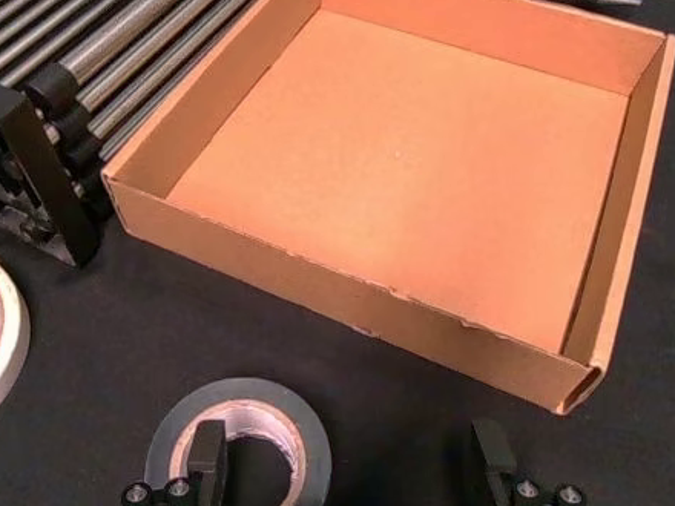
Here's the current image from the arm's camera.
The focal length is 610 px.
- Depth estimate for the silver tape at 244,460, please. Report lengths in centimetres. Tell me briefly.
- The depth is 21.4 cm.
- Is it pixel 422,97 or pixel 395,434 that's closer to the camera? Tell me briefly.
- Pixel 395,434.
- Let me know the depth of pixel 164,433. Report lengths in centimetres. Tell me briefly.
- Maybe 20.3 cm.
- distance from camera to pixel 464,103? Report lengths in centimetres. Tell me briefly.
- Its depth is about 32.7 cm.
